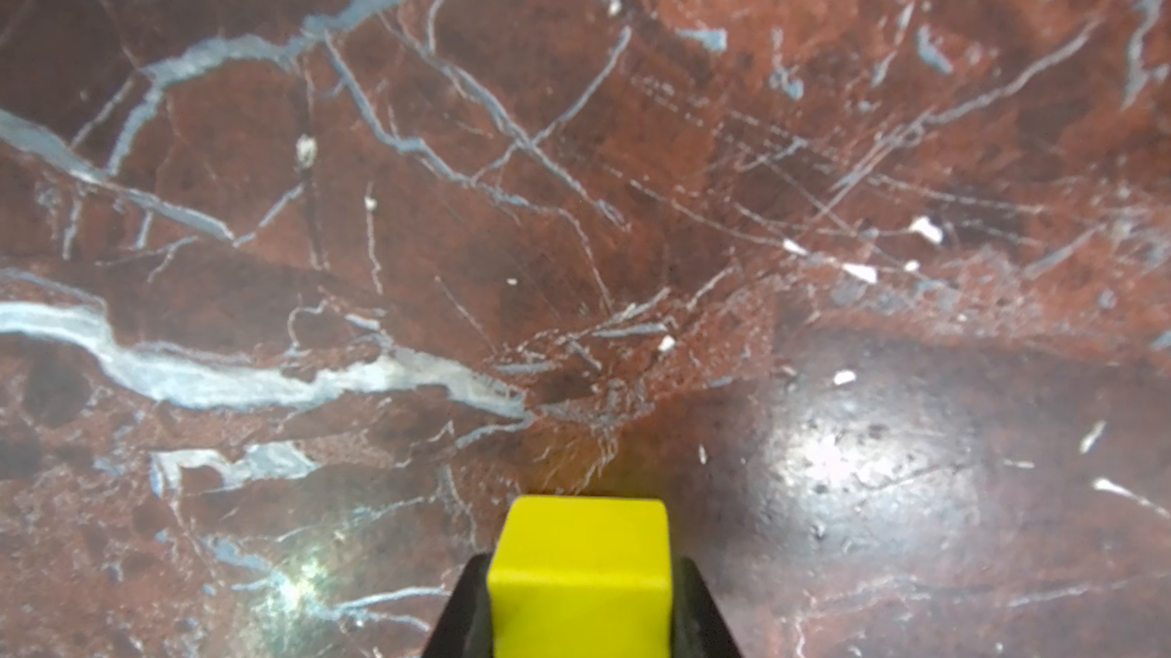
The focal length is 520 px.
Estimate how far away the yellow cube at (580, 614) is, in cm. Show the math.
Physical span ~ 2.7 cm
Edges: (492, 612), (669, 617)
Span in pixels = sqrt((669 - 492)**2 + (617 - 612)**2) = 177 px
Depth = focal length * physical span / span in pixels = 520 * 2.7 / 177 = 7.9 cm
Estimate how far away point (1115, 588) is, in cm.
9.5
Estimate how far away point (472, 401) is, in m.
0.10
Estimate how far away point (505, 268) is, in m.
0.09
